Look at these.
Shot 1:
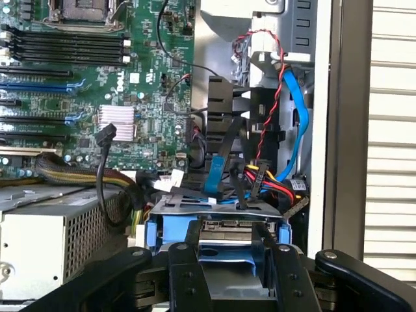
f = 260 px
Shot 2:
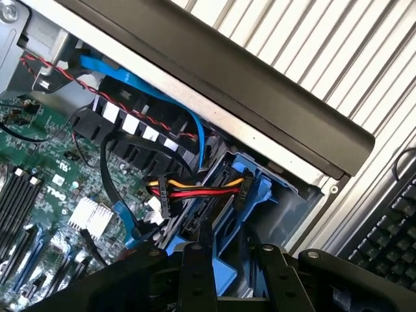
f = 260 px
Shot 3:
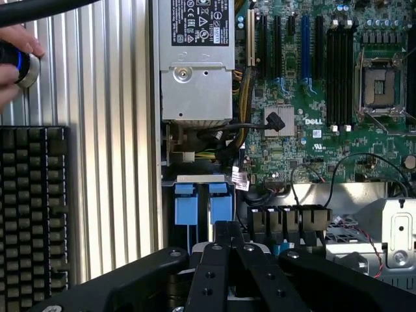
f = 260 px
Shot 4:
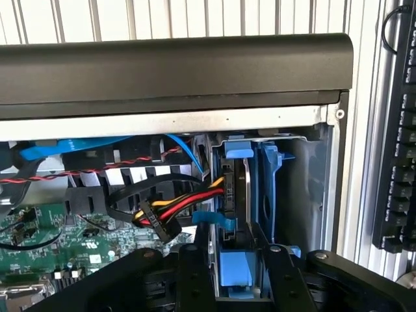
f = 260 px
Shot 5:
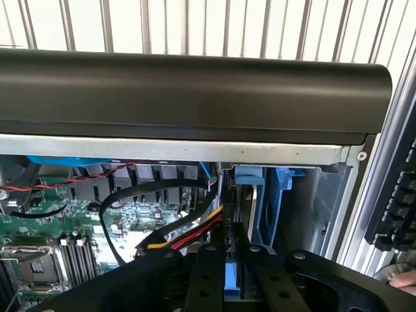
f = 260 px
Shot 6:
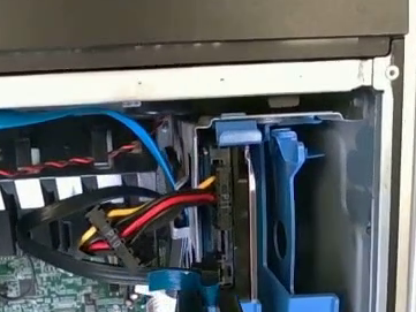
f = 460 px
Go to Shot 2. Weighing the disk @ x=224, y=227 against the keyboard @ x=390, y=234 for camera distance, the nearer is the disk.
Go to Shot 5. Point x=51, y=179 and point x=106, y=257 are 13 centimetres apart.
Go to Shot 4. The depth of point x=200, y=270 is 9 centimetres.
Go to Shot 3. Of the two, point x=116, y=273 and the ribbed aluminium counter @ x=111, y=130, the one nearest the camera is point x=116, y=273.
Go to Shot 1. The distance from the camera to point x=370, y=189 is 38 centimetres.
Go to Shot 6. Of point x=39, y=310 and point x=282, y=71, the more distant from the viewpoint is point x=39, y=310.
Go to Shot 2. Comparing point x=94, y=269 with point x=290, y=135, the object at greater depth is point x=94, y=269.
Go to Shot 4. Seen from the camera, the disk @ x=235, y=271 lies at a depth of 17 centimetres.
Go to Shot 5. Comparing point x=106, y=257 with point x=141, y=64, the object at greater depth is point x=106, y=257.
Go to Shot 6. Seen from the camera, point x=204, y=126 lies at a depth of 18 centimetres.
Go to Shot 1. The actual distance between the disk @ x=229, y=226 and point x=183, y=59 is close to 23 centimetres.
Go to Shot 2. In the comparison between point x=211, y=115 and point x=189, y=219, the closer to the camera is point x=211, y=115.
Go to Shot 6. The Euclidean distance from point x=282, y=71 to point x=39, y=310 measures 25 centimetres.
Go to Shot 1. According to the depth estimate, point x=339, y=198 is 19 centimetres from the camera.
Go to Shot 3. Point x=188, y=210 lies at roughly 24 centimetres from the camera.
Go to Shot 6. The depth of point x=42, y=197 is 23 centimetres.
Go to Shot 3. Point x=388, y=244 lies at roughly 31 centimetres from the camera.
